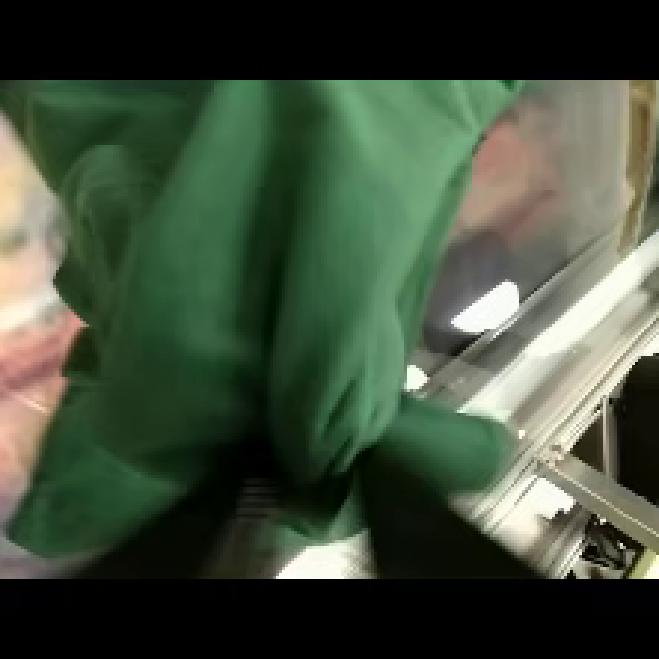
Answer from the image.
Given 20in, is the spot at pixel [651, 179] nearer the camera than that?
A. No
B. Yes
A
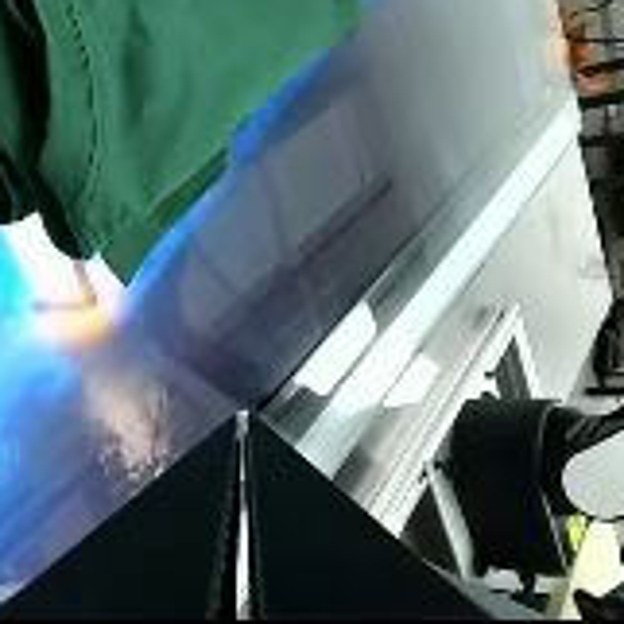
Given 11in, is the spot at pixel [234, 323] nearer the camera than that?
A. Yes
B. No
B
